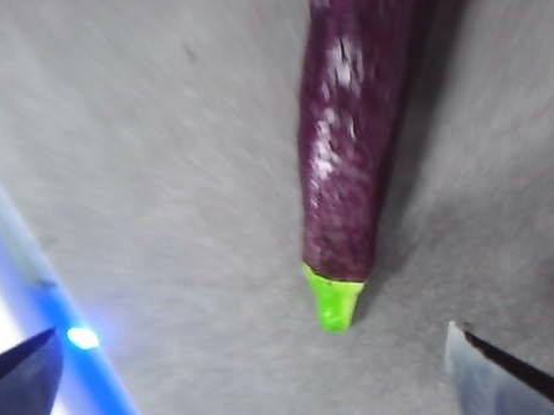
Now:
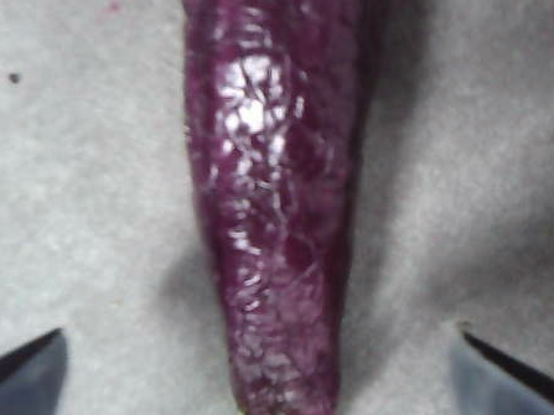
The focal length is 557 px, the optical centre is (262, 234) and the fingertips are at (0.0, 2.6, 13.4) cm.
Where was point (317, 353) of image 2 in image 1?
[362, 228]
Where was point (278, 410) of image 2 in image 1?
[331, 263]
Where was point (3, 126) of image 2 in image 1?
[178, 84]
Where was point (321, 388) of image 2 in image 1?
[362, 254]
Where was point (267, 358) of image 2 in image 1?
[329, 226]
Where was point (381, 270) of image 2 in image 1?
[410, 195]
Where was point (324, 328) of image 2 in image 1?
[368, 212]
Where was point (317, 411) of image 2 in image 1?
[358, 270]
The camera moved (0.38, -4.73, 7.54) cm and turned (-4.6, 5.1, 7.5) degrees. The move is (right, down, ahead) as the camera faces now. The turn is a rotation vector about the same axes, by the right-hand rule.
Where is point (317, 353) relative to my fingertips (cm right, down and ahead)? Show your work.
Same point in image 1: (362, 228)
Lens distortion: small
Without the rotation = (362, 228) rotated by (4.6, -5.1, -7.5) degrees = (307, 174)
Shift in y = 174 − 353 = -179 px
Pixels from centre = 174 − 234 = -60 px
Depth = (focal length × move down − pixels from centre × move ahead) ÷ shift = (557 × (-4.73) − (-60) × 7.54) ÷ (-179) = (-2634.61 − (-452.4)) ÷ (-179) = -2182.21 ÷ (-179) = 12.2 cm
Right of the camera = (x − centre x) × depth ÷ focal length = (317 − 262) × 12.2 ÷ 557 = 1.2 cm
Down from the camera = (y − centre y) × depth ÷ focal length = (353 − 234) × 12.2 ÷ 557 = 2.6 cm
From the fingertips = (right, down, depth) − fingertips = (1.2, 2.6, 12.2) − (0.0, 2.6, 13.4) = (1.2, 0.0, -1.2) cm
Between the fingers? yes
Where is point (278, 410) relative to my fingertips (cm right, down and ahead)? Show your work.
Same point in image 1: (331, 263)
Lens distortion: small
Without the rotation = (331, 263) rotated by (4.6, -5.1, -7.5) degrees = (281, 212)
Shift in y = 212 − 410 = -198 px
Pixels from centre = 212 − 234 = -22 px
Depth = (focal length × move down − pixels from centre × move ahead) ÷ shift = (557 × (-4.73) − (-22) × 7.54) ÷ (-198) = (-2634.61 − (-165.88)) ÷ (-198) = -2468.73 ÷ (-198) = 12.5 cm
Right of the camera = (x − centre x) × depth ÷ focal length = (278 − 262) × 12.5 ÷ 557 = 0.4 cm
Down from the camera = (y − centre y) × depth ÷ focal length = (410 − 234) × 12.5 ÷ 557 = 3.9 cm
From the fingertips = (right, down, depth) − fingertips = (0.4, 3.9, 12.5) − (0.0, 2.6, 13.4) = (0.4, 1.3, -0.9) cm
Between the fingers? yes
